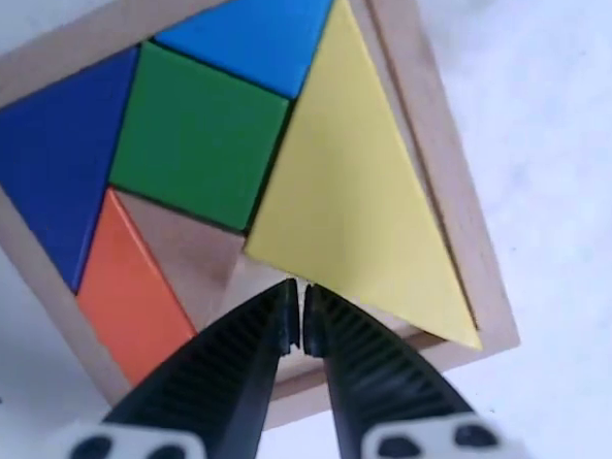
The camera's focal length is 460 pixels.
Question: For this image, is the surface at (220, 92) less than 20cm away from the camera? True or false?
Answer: true

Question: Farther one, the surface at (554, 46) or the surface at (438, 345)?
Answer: the surface at (438, 345)

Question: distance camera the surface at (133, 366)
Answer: 13.9cm

